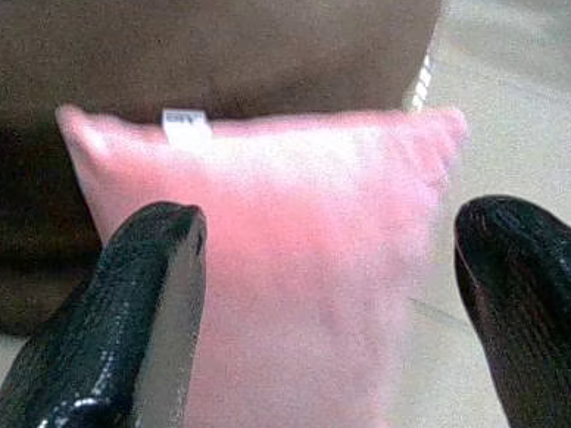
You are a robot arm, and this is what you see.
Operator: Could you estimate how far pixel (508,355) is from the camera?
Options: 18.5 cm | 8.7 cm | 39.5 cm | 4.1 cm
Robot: 8.7 cm
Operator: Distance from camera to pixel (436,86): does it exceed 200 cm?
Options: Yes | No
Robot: No
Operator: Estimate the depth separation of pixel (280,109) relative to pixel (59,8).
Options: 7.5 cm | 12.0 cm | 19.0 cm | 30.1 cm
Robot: 7.5 cm
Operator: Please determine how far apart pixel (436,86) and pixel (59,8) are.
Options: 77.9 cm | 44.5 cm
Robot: 77.9 cm
